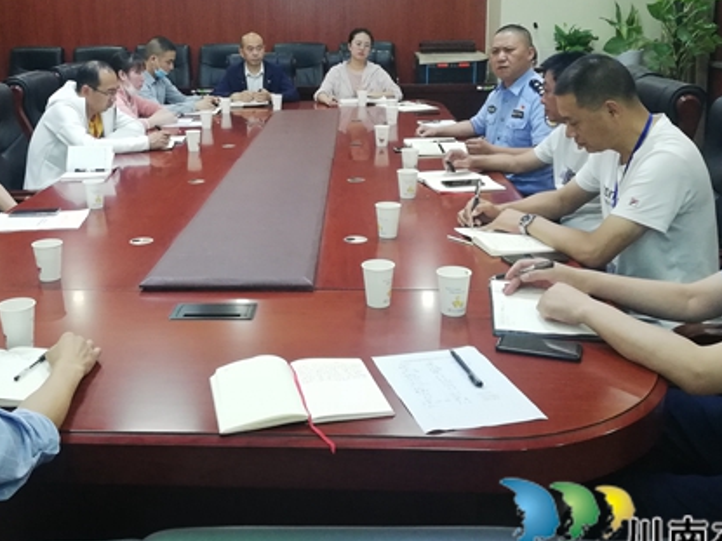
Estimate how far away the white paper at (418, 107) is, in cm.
551.1
